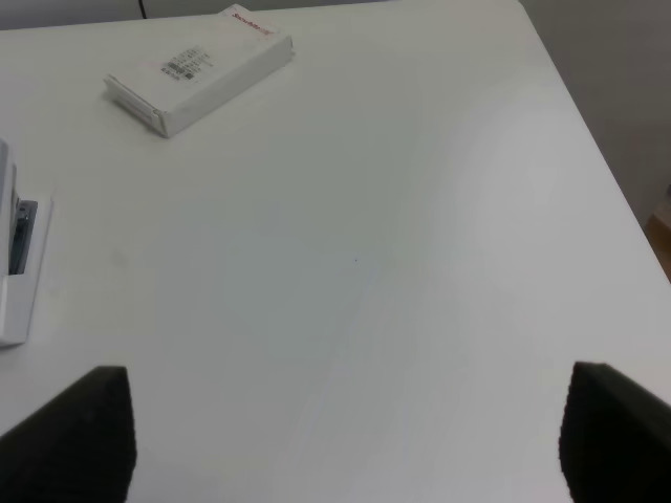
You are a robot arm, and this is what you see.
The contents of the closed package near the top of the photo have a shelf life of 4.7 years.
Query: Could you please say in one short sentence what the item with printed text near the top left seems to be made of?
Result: It seems to be made of cardboard.
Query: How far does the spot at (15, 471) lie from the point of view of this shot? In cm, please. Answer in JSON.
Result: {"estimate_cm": 8.2}
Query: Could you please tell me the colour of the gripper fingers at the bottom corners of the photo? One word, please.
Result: Black
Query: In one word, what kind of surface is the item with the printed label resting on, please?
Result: Table
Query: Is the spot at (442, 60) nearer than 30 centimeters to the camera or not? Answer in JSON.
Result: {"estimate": false}
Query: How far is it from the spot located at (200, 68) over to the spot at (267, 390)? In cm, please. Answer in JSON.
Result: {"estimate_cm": 29.3}
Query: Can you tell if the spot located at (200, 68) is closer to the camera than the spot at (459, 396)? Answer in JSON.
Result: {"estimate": false}
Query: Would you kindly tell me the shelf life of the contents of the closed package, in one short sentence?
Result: The contents have a shelf life of 4.7 years.
